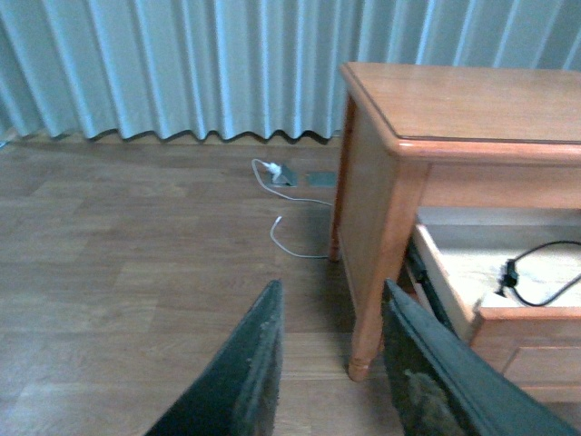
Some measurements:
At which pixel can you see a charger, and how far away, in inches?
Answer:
508,272, 19.6 inches
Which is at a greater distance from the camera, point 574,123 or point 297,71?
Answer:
point 297,71
